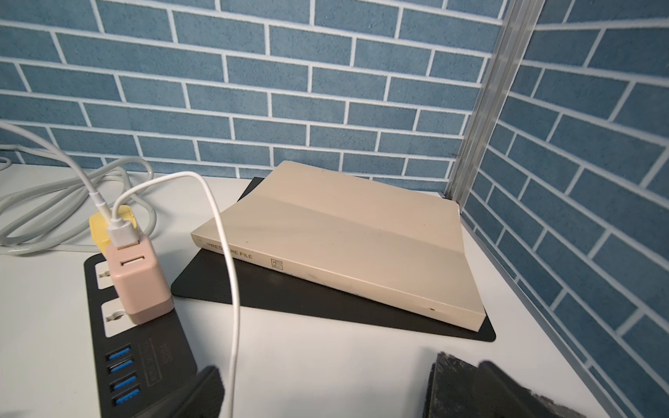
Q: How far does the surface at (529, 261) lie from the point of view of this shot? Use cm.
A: 37.4 cm
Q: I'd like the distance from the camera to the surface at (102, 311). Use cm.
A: 19.3 cm
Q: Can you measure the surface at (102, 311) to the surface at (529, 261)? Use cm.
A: 49.2 cm
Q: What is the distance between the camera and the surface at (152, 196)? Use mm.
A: 382 mm
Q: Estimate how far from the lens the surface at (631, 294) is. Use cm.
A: 25.3 cm
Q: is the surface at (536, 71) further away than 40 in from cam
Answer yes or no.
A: no
